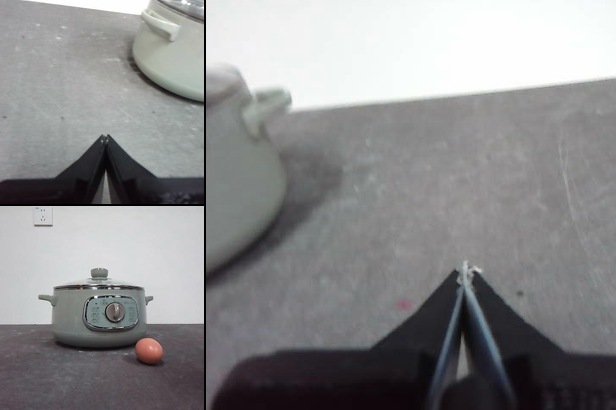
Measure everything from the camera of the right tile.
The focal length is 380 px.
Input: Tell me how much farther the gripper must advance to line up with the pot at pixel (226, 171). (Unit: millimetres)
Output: 188 mm
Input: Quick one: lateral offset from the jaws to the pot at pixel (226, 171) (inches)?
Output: 7.7 in left
